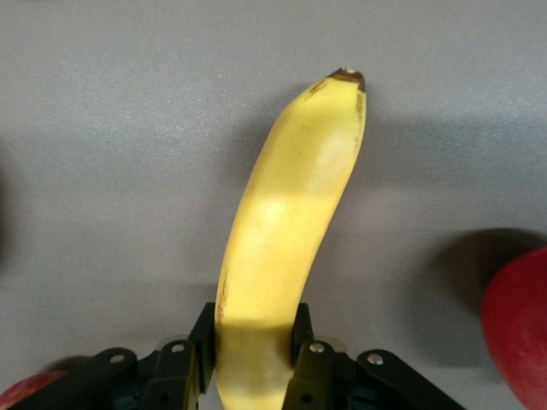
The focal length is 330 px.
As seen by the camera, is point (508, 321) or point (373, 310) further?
point (373, 310)

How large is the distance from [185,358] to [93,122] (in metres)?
0.120

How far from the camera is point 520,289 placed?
0.429 feet

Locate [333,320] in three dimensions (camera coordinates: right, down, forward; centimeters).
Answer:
(3.1, 6.0, 17.6)

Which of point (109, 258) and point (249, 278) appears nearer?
point (249, 278)

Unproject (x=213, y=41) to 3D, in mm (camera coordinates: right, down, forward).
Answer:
(-29, -76, 149)

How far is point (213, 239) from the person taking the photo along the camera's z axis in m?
0.169

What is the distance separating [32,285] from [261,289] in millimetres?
138

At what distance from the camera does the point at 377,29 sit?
0.146 meters

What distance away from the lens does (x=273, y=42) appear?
0.148m

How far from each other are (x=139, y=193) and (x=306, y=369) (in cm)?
11.6

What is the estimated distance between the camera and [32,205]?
17.0 cm

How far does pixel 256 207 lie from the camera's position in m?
0.126

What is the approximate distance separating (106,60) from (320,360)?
0.521 feet

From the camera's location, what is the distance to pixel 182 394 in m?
0.087

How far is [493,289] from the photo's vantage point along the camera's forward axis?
144mm

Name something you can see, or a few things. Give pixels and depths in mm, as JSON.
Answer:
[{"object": "banana", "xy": [291, 230], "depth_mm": 124}]
